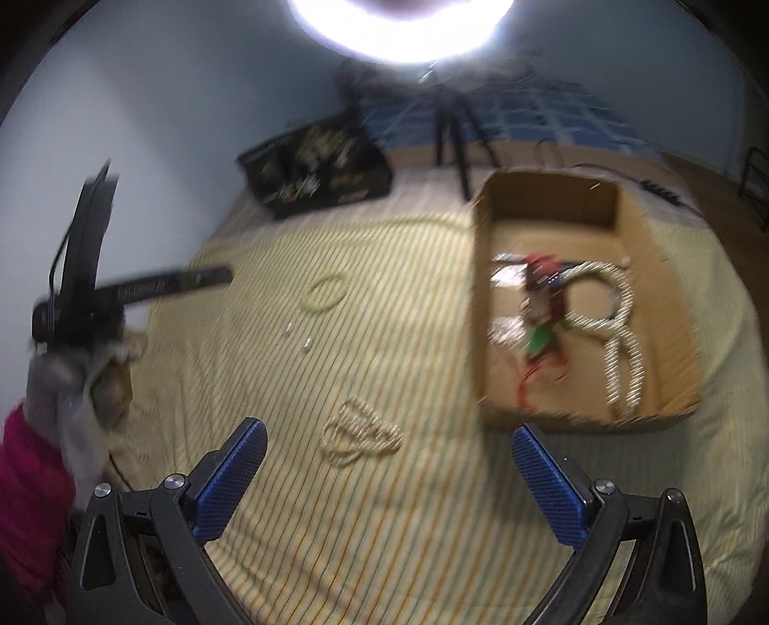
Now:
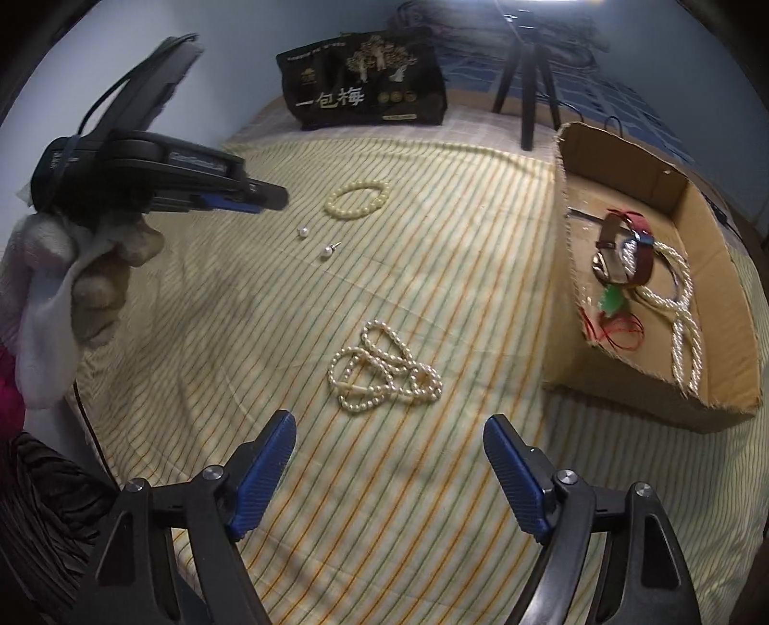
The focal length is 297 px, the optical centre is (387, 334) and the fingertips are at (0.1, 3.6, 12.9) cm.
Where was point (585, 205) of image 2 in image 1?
[517, 249]
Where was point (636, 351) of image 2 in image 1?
[564, 381]
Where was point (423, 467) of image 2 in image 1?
[395, 498]
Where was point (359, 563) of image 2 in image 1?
[359, 572]
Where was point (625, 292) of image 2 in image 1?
[556, 325]
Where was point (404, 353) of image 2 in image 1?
[371, 418]
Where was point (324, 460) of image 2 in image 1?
[326, 502]
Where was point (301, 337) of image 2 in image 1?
[298, 416]
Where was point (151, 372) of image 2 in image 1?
[189, 454]
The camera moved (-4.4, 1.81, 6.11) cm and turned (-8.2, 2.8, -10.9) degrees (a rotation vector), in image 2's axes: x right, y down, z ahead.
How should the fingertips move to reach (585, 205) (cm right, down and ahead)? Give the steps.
Match in image 1: (517, 249)
Lens distortion: too large to triangulate
Estimated depth ~ 20.9 cm
Right of the camera ~ 18.3 cm
Down from the camera ~ -11.9 cm
Offset = (right, down, depth) - fingertips = (18.3, -11.9, 20.9) - (0.1, 3.6, 12.9) = (18.2, -15.5, 8.0) cm
Between the fingers? no
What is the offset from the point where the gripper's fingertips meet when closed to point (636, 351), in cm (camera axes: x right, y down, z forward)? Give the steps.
Match in image 1: (564, 381)
Lens distortion: too large to triangulate
Estimated depth ~ 14.5 cm
Right of the camera ~ 16.6 cm
Down from the camera ~ 1.2 cm
Offset = (right, down, depth) - fingertips = (16.6, 1.2, 14.5) - (0.1, 3.6, 12.9) = (16.5, -2.4, 1.6) cm
Between the fingers? no
